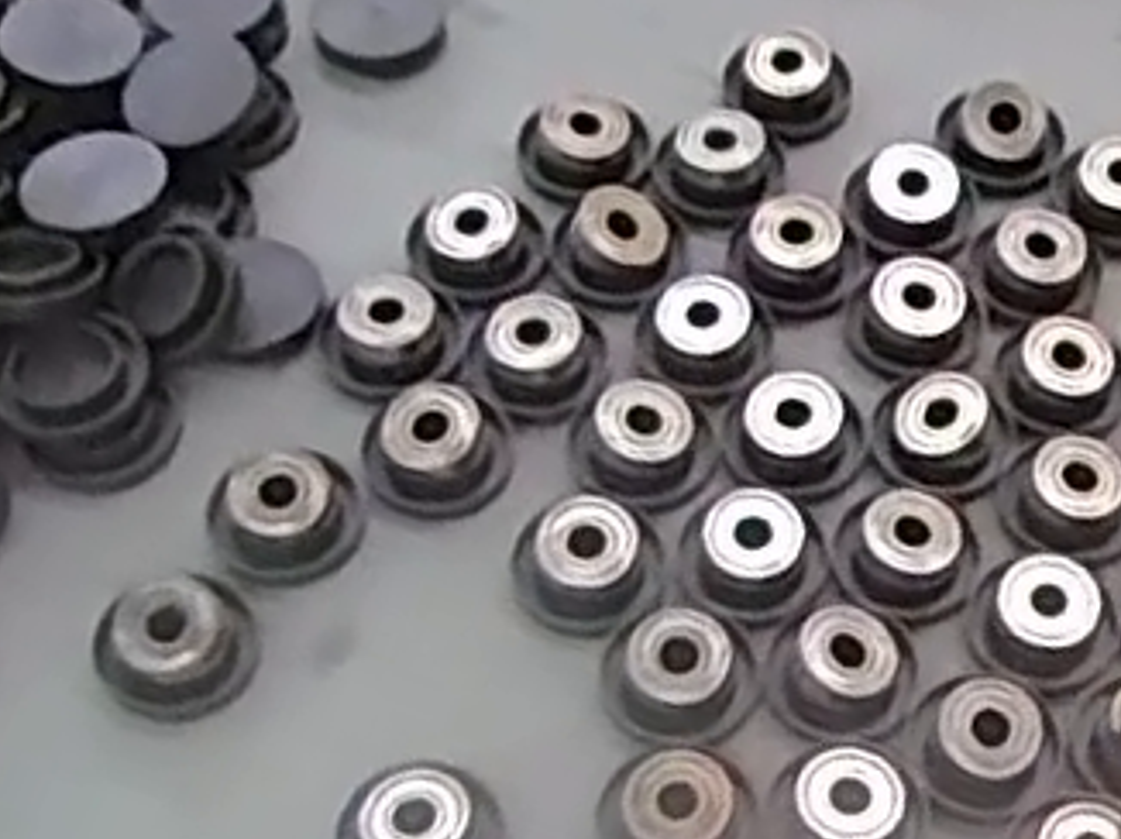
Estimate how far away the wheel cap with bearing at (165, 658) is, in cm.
40.5
